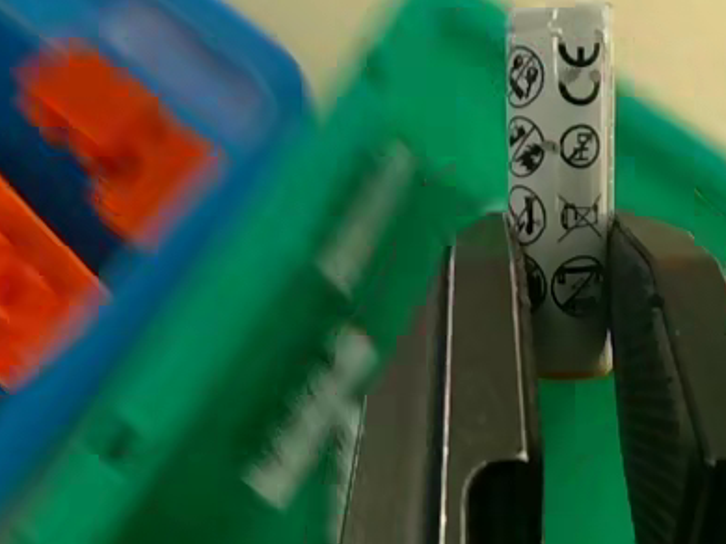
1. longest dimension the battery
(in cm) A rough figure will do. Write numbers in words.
five centimetres
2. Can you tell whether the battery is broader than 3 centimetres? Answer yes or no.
no
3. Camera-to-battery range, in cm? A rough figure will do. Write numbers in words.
nine centimetres
